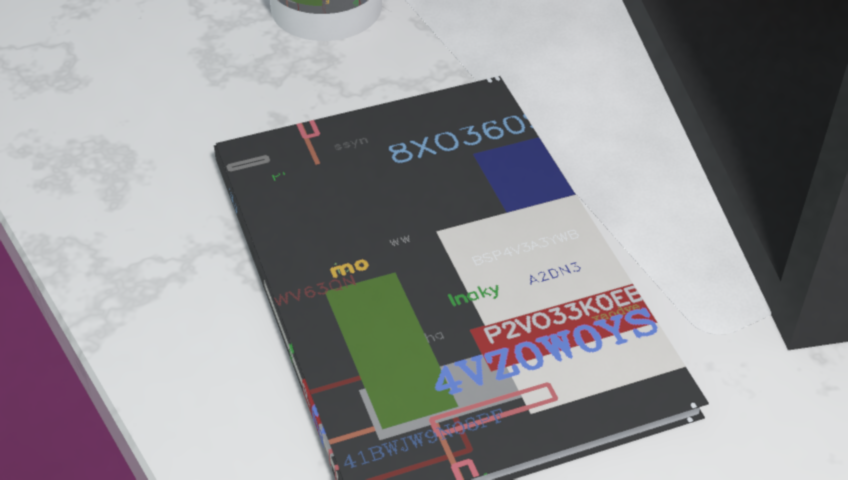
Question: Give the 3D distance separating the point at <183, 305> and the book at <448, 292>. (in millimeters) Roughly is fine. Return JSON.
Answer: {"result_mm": 98}

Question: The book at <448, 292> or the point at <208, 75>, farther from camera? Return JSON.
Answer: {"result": "point at <208, 75>"}

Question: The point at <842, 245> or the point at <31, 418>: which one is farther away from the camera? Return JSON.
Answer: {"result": "point at <31, 418>"}

